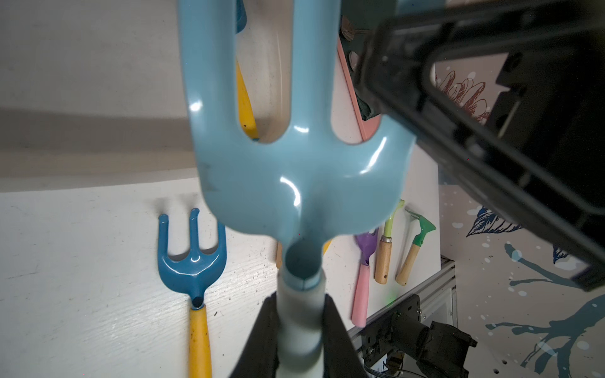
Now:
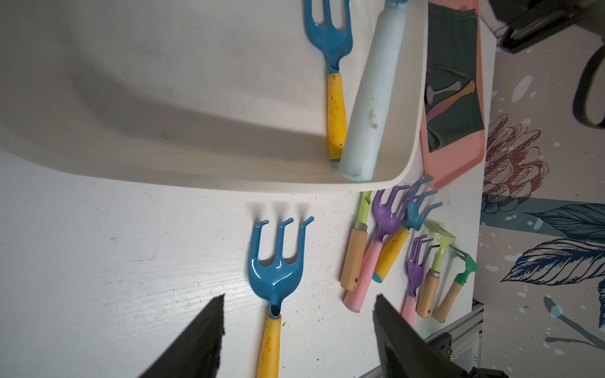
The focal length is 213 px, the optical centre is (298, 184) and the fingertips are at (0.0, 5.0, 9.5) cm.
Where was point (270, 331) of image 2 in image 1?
[194, 323]
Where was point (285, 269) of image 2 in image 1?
[204, 260]
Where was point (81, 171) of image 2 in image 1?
out of view
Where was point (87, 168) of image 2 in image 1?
out of view
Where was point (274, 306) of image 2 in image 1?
[198, 298]
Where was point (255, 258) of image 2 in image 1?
[165, 254]
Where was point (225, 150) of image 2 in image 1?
[104, 149]
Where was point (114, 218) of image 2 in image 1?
out of view
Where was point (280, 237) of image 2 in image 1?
[194, 229]
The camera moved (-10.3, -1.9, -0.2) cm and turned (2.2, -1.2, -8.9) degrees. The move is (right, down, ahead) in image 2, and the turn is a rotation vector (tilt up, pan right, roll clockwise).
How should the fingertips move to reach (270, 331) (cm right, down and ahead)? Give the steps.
Same point in image 1: (194, 323)
Lens distortion: small
Without the rotation = (194, 323) rotated by (-2.2, 1.2, 8.9) degrees = (176, 315)
Shift in x = 176 − 270 = -94 px
Pixels from centre = 176 − 298 = -122 px
Depth = (focal length × move right − pixels from centre × move ahead) / shift = (213 × (-10.3) − (-122) × (-0.2)) / (-94) = (-2193.9 − 24.4) / (-94) = -2218.3 / (-94) = 23.6 cm
Right of the camera ≈ -3.1 cm
Down from the camera ≈ 15.3 cm
Offset = (right, down, depth) − fingertips = (-3.1, 15.3, 23.6) − (0.0, 5.0, 9.5) = (-3.1, 10.3, 14.1) cm
If I closed now, would that point be between the fingertips? no
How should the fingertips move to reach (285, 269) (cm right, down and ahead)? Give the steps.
Same point in image 1: (204, 260)
Lens distortion: small
Without the rotation = (204, 260) rotated by (-2.2, 1.2, 8.9) degrees = (197, 253)
Shift in x = 197 − 285 = -88 px
Pixels from centre = 197 − 298 = -101 px
Depth = (focal length × move right − pixels from centre × move ahead) / shift = (213 × (-10.3) − (-101) × (-0.2)) / (-88) = (-2193.9 − 20.2) / (-88) = -2214.1 / (-88) = 25.2 cm
Right of the camera ≈ -1.6 cm
Down from the camera ≈ 9.4 cm
Offset = (right, down, depth) − fingertips = (-1.6, 9.4, 25.2) − (0.0, 5.0, 9.5) = (-1.6, 4.4, 15.7) cm
If I closed now, would that point be between the fingertips? no
